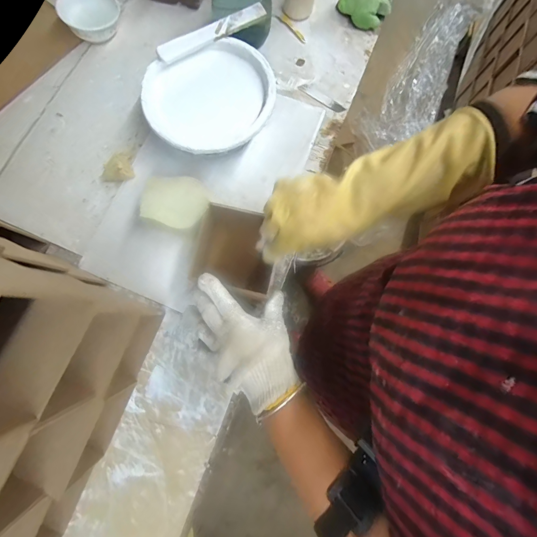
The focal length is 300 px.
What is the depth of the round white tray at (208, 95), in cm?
50.6
